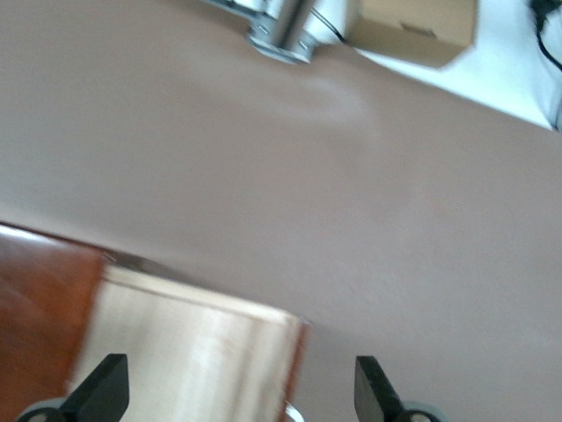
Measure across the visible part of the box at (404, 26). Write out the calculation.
Physical size ≈ 18.0 cm
Endpoints: (346, 26), (475, 26)
Apparent size = 475 - 346 = 129 px
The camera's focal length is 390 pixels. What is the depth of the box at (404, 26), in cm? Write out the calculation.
Distance from the camera = focal length · physical size / apparent size = 390 · 18.0 / 129 = 54.4 cm
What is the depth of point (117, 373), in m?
0.14
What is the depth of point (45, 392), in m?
0.24
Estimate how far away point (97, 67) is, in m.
0.47
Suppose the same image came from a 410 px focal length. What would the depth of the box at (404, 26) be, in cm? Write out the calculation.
Distance from the camera = focal length · physical size / apparent size = 410 · 18.0 / 129 = 57.2 cm
